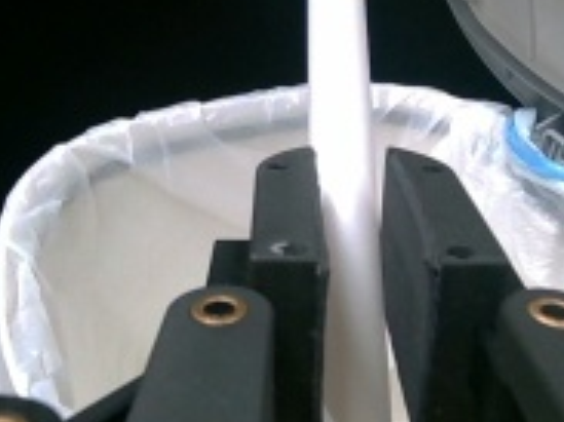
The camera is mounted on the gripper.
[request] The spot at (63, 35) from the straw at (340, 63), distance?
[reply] 1028 mm
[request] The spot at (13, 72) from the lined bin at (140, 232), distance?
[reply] 878 mm
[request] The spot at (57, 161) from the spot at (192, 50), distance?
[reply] 897 mm
